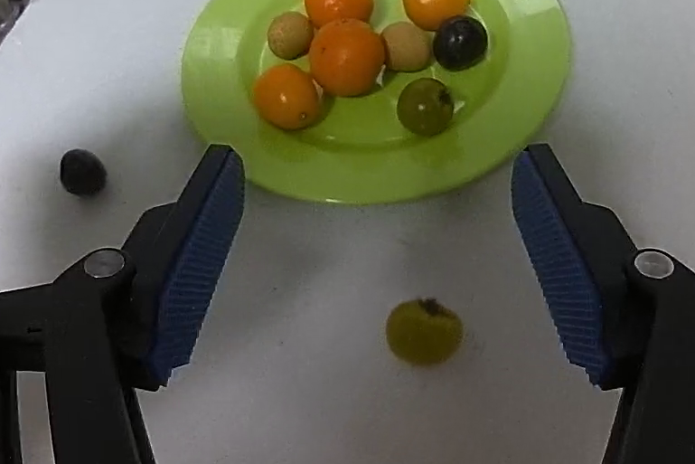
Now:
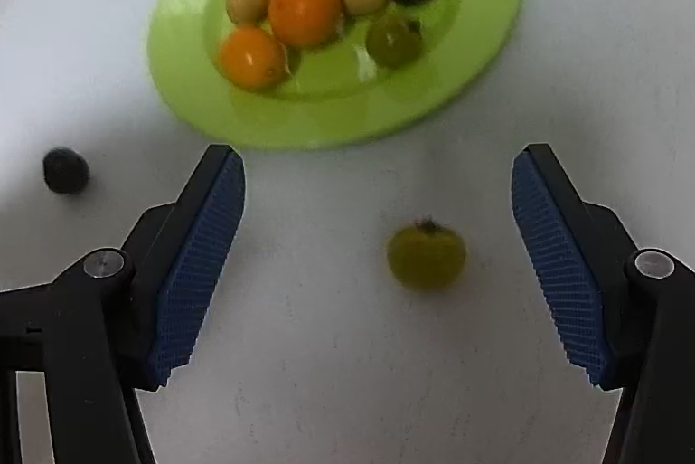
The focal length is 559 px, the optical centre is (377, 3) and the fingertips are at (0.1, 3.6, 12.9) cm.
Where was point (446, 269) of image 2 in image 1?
[441, 348]
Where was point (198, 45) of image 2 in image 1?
[234, 67]
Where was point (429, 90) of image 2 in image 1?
[454, 164]
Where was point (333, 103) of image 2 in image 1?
[358, 157]
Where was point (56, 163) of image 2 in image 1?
[73, 164]
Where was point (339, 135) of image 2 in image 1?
[359, 195]
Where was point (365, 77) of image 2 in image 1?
[394, 137]
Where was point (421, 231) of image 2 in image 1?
[423, 309]
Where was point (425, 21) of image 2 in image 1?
[464, 89]
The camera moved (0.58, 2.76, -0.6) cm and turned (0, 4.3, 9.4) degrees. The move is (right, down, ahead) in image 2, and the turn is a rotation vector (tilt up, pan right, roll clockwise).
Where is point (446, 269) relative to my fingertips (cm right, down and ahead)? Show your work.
Same point in image 1: (441, 348)
Lens distortion: too large to triangulate
Depth ≈ 18.5 cm
Right of the camera ≈ 2.5 cm
Down from the camera ≈ 9.6 cm
Offset = (right, down, depth) - fingertips = (2.5, 9.6, 18.5) - (0.1, 3.6, 12.9) = (2.4, 6.0, 5.6) cm
Would closing now pinch that exact spot? no
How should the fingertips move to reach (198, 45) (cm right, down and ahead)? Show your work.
Same point in image 1: (234, 67)
Lens distortion: small
Without the rotation = (234, 67) rotated by (0, -4.3, -9.4) degrees = (201, 95)
Disparity in y = 95 - 45 = 50 px
Pixels from centre = 95 - 3 = 92 px
Depth = (focal length * move down - pixels from centre * move ahead) / disparity = (559 * 2.76 - 92 * (-0.6)) / 50 = (1542.84 - (-55.2)) / 50 = 1598.04 / 50 = 32.0 cm
Right of the camera ≈ -10.6 cm
Down from the camera ≈ 2.5 cm
Offset = (right, down, depth) - fingertips = (-10.6, 2.5, 32.0) - (0.1, 3.6, 12.9) = (-10.7, -1.1, 19.1) cm
Would closing now pinch that exact spot? no
